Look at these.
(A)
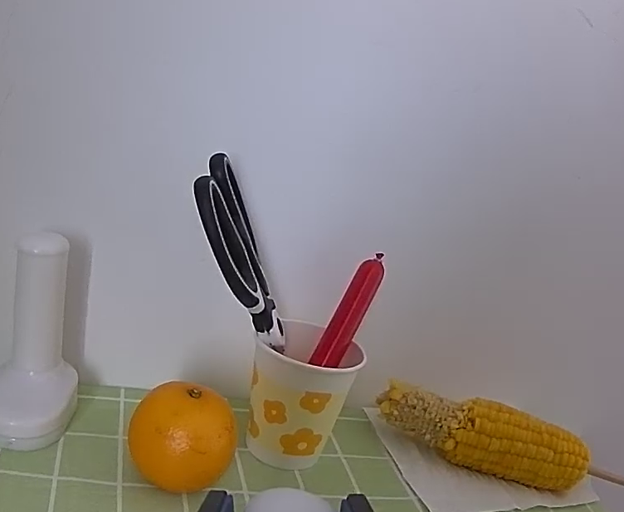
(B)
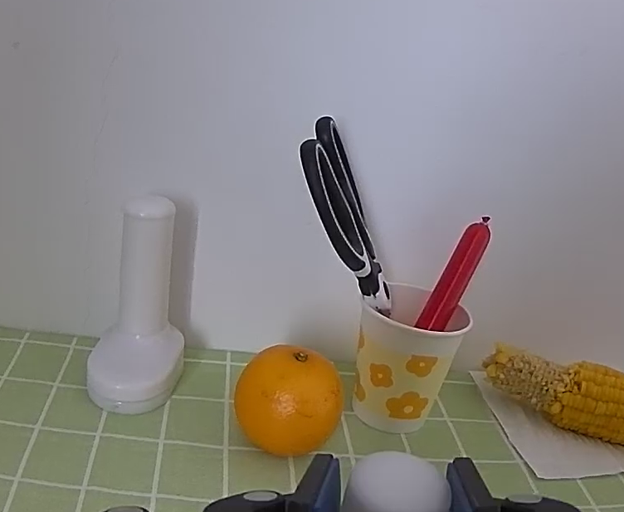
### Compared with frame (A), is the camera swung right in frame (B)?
no

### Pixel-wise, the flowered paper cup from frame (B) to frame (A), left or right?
left

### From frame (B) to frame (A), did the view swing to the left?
no

